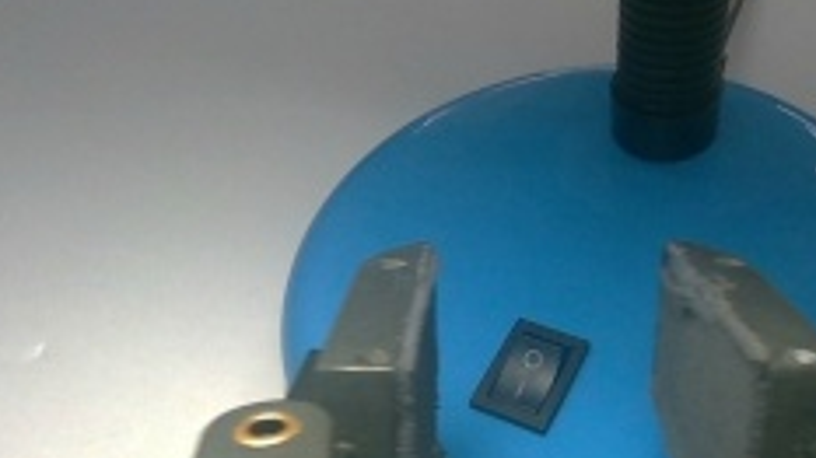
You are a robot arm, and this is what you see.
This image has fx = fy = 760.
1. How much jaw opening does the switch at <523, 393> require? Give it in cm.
1.5
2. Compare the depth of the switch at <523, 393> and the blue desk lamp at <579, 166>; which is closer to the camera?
switch
